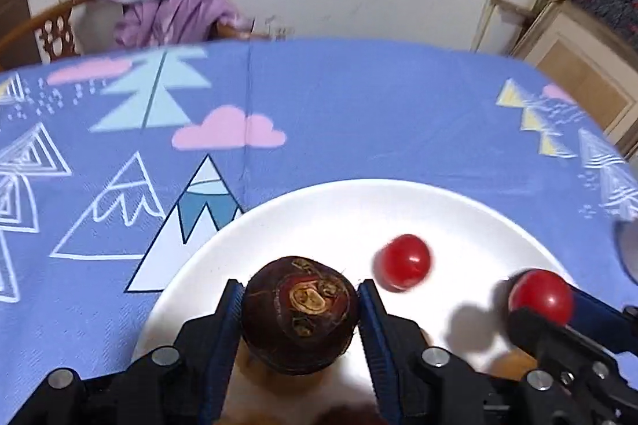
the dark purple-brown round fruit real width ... 3.7 centimeters.
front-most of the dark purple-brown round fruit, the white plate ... The dark purple-brown round fruit.
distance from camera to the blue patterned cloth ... 31.6 centimeters.
